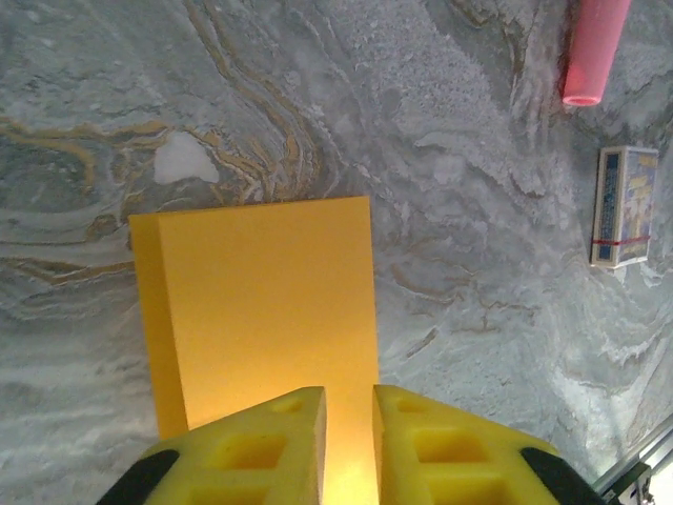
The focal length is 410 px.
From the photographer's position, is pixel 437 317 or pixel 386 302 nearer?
pixel 386 302

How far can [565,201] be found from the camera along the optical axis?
0.938 feet

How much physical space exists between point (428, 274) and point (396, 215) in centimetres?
3.9

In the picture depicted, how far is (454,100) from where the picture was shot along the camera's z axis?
8.33 inches

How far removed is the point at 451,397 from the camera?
24.1 cm

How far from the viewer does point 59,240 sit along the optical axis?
12.3 centimetres

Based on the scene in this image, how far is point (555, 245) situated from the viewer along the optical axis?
0.286 metres

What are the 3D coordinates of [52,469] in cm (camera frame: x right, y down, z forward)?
(-9.2, 6.9, 12.9)

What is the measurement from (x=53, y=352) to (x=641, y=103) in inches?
16.77

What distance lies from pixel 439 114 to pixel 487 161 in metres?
0.046

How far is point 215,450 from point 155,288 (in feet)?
0.231

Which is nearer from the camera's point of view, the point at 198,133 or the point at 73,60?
the point at 73,60

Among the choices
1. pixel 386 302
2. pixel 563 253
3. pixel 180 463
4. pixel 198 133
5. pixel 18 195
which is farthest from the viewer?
pixel 563 253

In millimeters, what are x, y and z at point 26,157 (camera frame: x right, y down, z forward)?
(-90, -27, 116)

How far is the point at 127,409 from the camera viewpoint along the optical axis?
14.0 centimetres

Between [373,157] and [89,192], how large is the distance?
113 millimetres

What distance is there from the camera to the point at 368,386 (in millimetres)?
172

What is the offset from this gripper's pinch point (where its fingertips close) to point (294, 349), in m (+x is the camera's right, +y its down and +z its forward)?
(-0.018, -0.001, 0.051)

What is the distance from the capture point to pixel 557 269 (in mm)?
292

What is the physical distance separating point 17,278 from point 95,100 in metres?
0.057

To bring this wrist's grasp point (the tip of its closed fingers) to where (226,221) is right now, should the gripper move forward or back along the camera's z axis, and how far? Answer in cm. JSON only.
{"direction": "forward", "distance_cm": 3.2}

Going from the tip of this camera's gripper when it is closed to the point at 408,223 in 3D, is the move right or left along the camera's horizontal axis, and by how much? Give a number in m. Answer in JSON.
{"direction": "right", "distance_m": 0.032}

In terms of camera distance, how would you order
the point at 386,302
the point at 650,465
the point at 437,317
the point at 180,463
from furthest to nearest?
the point at 650,465 → the point at 437,317 → the point at 386,302 → the point at 180,463

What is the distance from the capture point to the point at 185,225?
0.117 meters

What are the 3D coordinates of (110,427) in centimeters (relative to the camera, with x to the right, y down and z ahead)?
(-7.8, 5.9, 13.8)

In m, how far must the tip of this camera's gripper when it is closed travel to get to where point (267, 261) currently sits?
0.059
